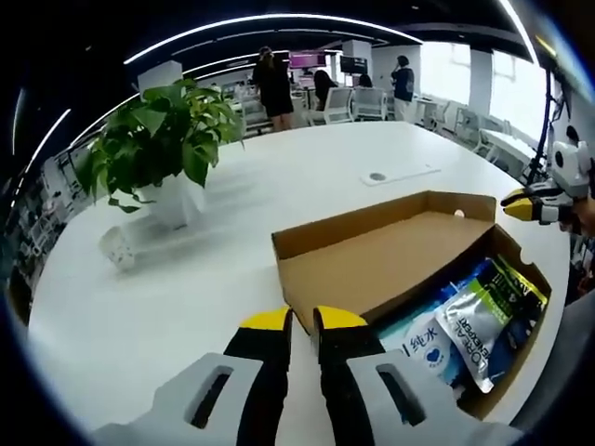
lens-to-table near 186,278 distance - 276 mm
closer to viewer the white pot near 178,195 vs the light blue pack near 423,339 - the light blue pack
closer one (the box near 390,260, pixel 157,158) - the box near 390,260
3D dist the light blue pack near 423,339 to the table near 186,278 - 345 mm
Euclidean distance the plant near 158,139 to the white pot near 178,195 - 132 mm
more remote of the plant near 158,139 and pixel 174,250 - pixel 174,250
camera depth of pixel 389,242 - 250 mm
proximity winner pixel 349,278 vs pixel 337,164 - pixel 349,278
